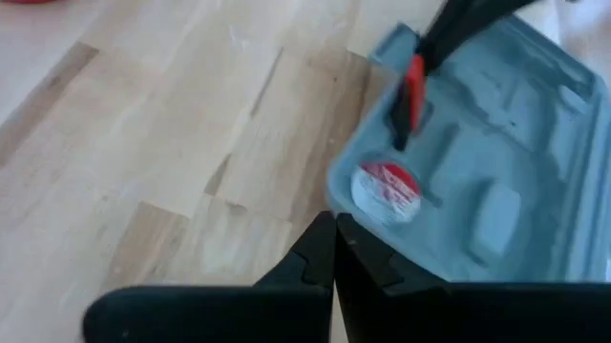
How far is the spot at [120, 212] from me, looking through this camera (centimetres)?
Somewhere near 12.9 cm.

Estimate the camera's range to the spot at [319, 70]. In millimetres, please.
Close to 185 mm.

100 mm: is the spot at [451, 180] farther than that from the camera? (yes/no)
yes

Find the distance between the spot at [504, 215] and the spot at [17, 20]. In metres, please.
0.265 m or so.

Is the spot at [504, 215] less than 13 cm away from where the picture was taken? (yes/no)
no

